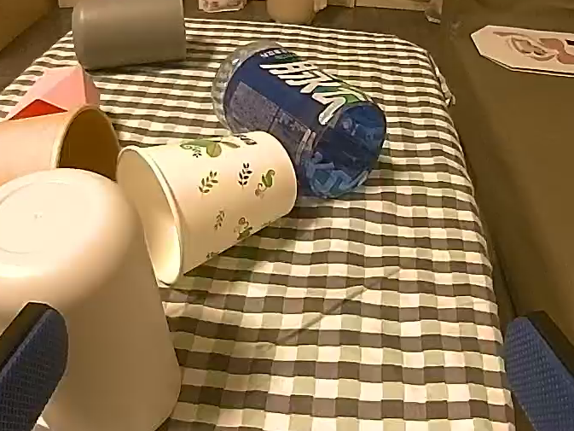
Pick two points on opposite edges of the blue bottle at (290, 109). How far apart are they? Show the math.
Physical size ≈ 12.0 cm
Edge pixels: (226, 59), (369, 172)
Apparent size = sqrt((369 - 226)^2 + (172 - 59)^2) = 182 px
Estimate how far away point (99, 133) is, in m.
0.273
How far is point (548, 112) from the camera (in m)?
0.836
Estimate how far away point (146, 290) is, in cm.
17.1
